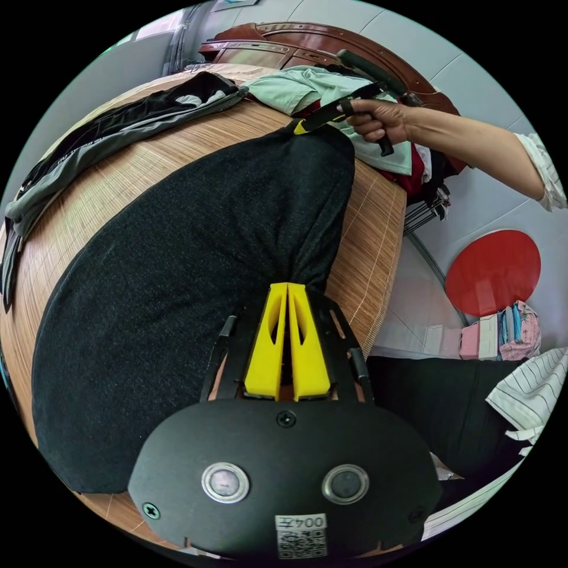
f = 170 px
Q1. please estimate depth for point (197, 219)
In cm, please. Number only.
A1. 17.7

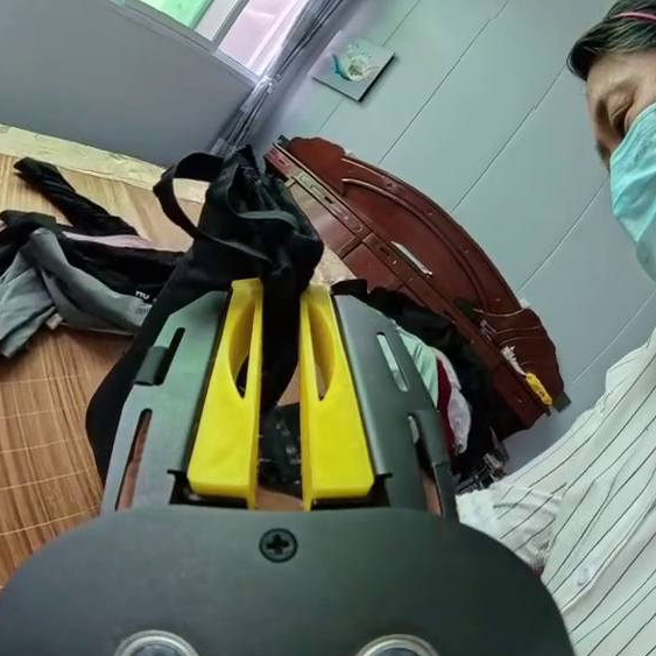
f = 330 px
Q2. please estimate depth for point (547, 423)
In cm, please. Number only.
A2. 179.7

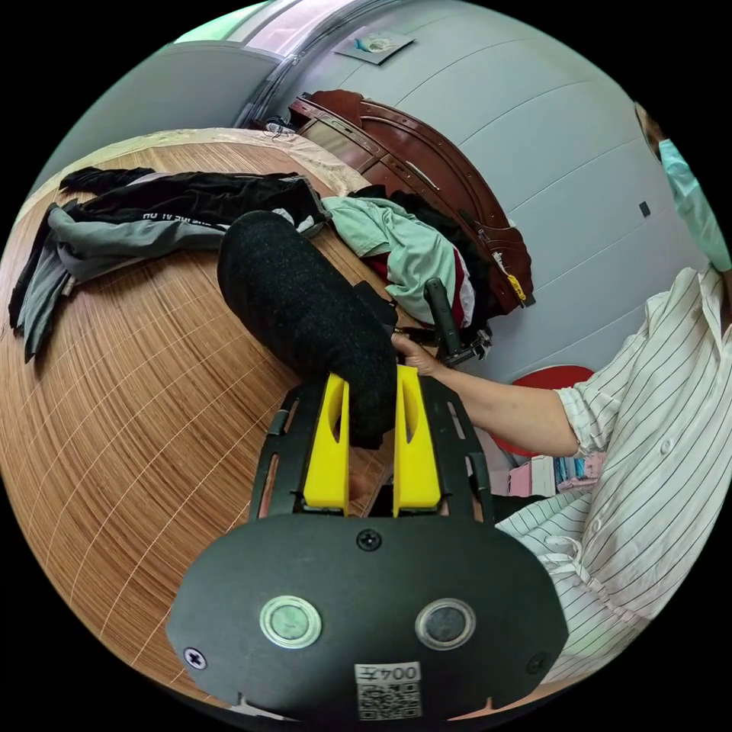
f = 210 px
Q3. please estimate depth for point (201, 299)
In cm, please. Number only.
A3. 33.9

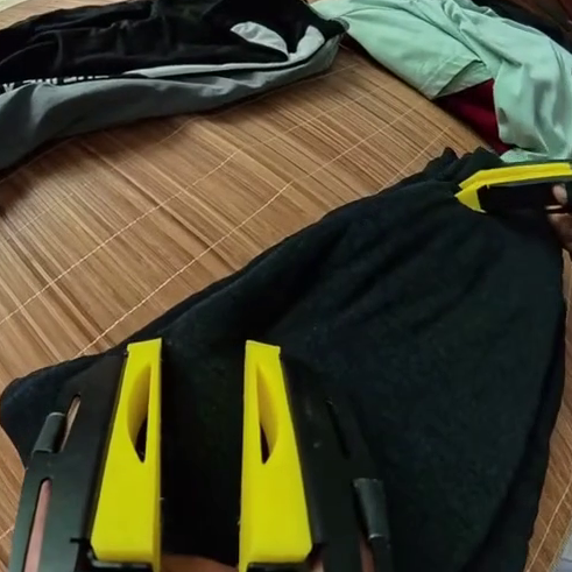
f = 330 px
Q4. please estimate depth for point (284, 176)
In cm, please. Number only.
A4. 32.7

